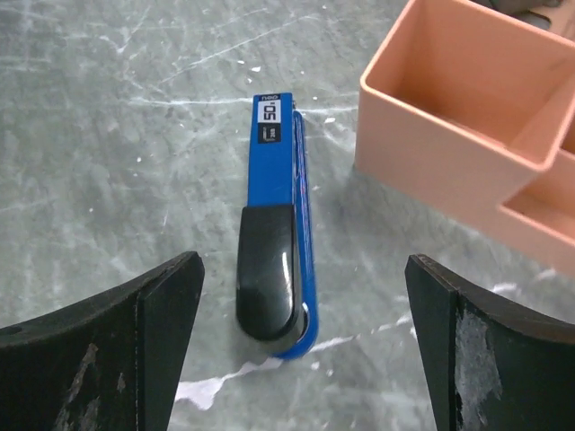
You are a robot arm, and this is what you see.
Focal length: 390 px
From the look of it, the spot at pixel x=342, y=398 is 21.0 centimetres from the camera.
Looking through the camera, the spot at pixel x=128, y=170 is about 26.8 centimetres away.
Seen from the camera, the spot at pixel x=492, y=103 lies at a depth of 21.1 centimetres.
